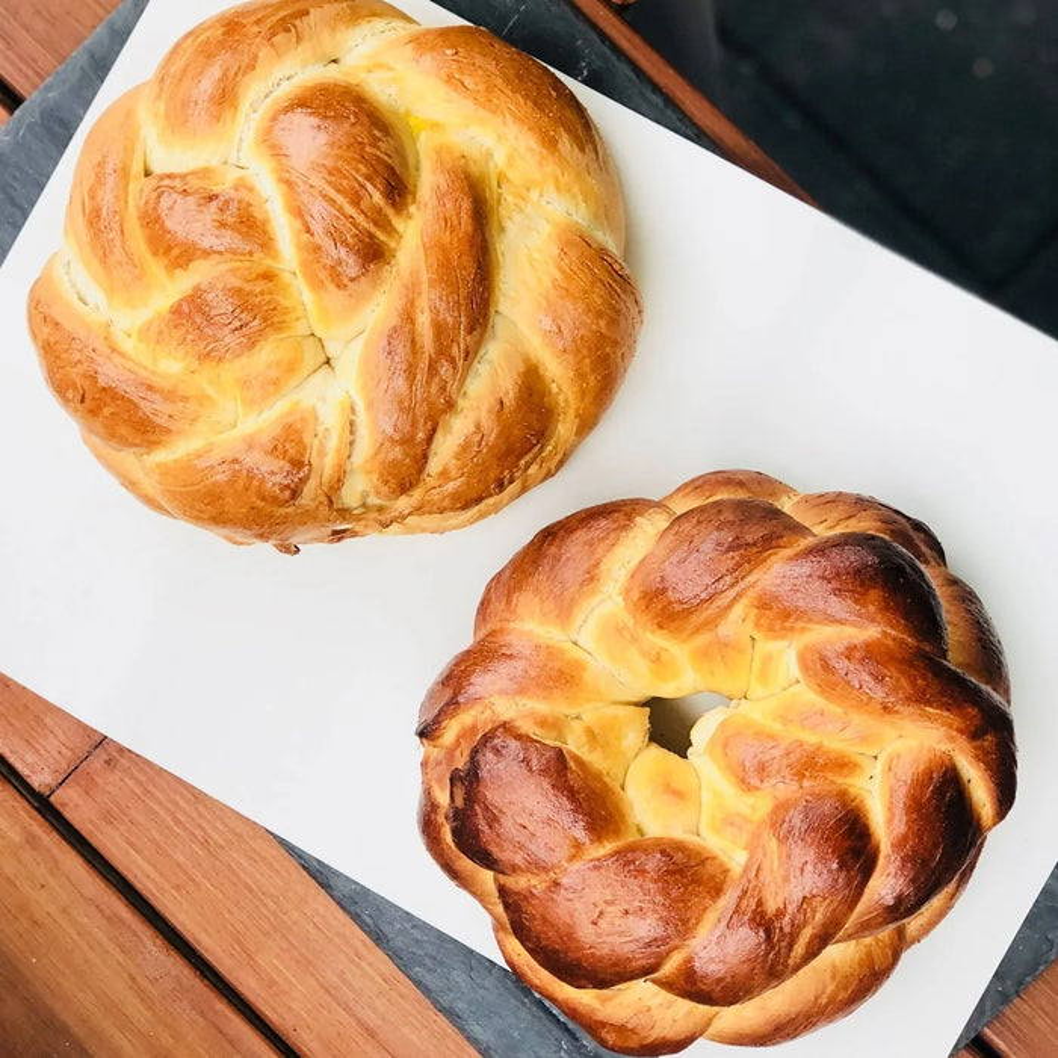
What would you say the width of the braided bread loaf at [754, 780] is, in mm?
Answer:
The span of the braided bread loaf at [754, 780] from edge to edge is 235 millimeters.
